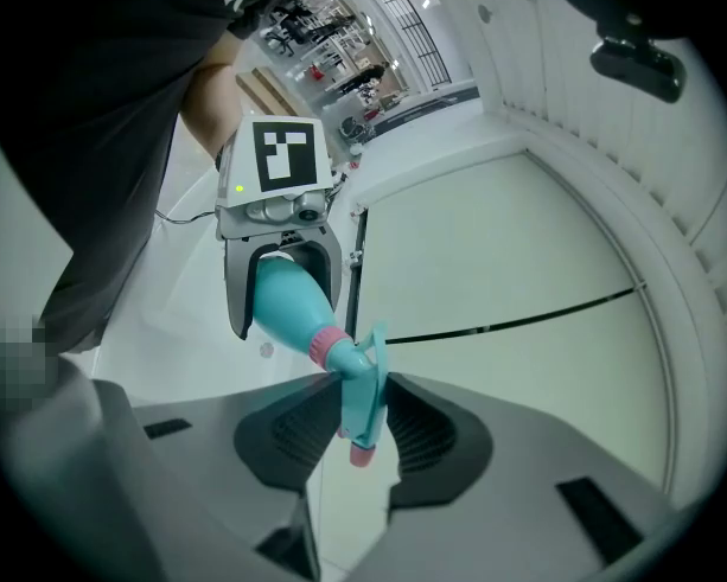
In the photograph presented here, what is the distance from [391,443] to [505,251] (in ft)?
4.527

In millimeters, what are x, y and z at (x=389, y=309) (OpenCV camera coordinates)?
(191, 140, 1294)

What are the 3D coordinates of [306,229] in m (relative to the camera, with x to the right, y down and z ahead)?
(-0.058, -0.063, 0.172)

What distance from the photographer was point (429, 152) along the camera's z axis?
69.30 inches

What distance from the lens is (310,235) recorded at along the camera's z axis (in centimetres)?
17.6

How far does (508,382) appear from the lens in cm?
69.3

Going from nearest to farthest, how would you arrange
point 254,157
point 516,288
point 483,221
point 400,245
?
point 254,157
point 516,288
point 483,221
point 400,245

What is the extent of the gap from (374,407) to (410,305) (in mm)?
1158

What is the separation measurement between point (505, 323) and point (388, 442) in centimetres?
94.3

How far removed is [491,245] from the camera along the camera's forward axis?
107.1 cm

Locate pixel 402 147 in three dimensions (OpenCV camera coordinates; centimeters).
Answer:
(59.4, -217.1, 222.8)

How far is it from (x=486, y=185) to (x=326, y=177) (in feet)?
6.228

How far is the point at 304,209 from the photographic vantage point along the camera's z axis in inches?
5.38

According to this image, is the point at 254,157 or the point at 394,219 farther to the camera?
the point at 394,219

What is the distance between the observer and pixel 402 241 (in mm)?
1563

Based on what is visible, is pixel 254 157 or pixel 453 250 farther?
pixel 453 250

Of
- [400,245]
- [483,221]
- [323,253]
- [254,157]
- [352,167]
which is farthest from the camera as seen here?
[352,167]

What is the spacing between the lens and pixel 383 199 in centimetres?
209.7

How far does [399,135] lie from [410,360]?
3.691 meters

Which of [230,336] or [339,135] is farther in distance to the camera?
[339,135]

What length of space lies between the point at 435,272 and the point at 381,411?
125.4 cm

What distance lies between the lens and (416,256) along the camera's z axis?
4.569 feet

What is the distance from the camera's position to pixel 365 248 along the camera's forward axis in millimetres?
1798
